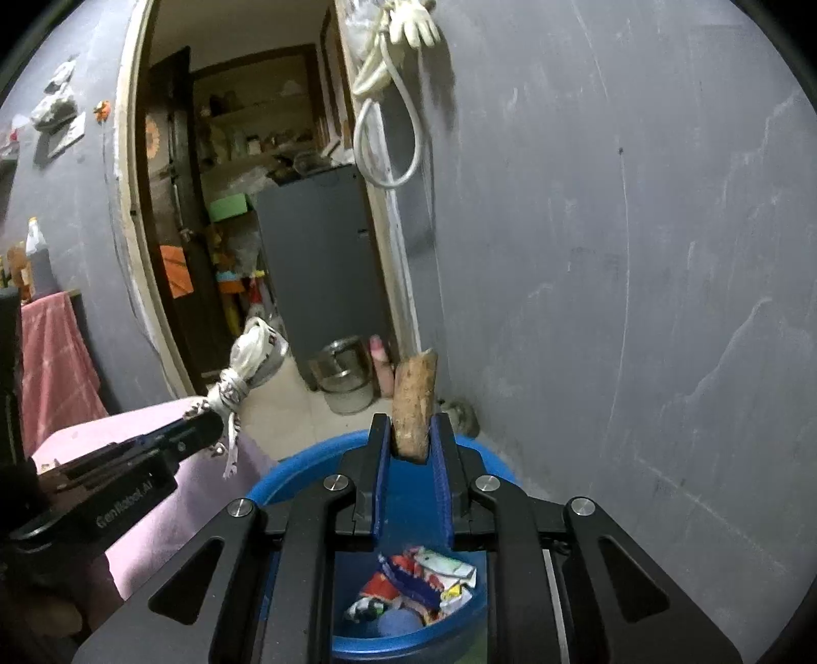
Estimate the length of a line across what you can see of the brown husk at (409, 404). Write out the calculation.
Physical size ≈ 1.7 cm
Edge pixels: (391, 404), (433, 406)
Apparent size = √((433 - 391)² + (406 - 404)²) = 42 px
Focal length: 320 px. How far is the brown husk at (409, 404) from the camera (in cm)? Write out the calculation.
Depth = focal length · physical size / apparent size = 320 · 1.7 / 42 = 13.0 cm
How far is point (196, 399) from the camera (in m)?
0.348
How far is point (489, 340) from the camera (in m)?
0.740
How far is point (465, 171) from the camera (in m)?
0.605
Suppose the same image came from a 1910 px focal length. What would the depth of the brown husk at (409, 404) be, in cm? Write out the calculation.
Depth = focal length · physical size / apparent size = 1910 · 1.7 / 42 = 77.3 cm
